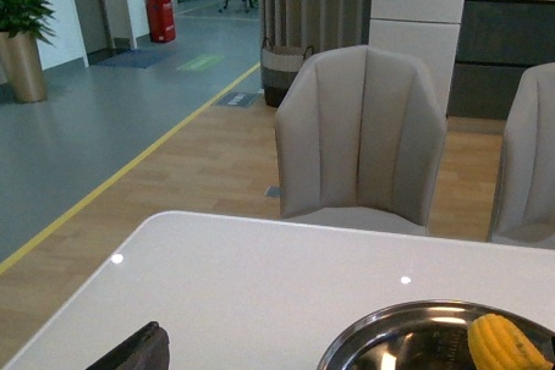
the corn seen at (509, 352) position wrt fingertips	0.107 m right, 0.139 m down, 0.146 m forward
